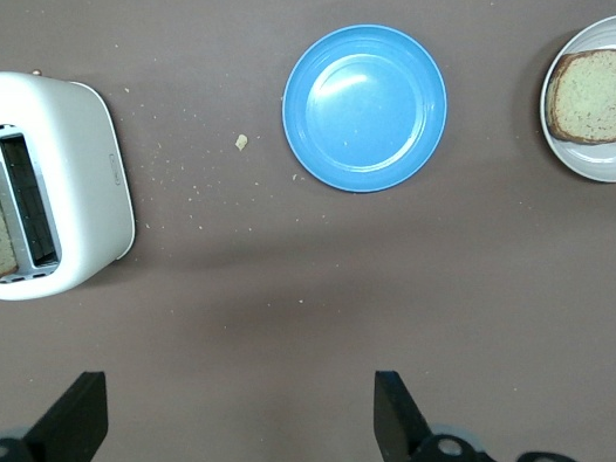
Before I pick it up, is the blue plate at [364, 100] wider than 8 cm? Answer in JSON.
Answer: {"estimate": true}
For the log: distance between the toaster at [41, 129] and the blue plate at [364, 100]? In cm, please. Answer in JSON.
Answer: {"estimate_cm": 36.5}
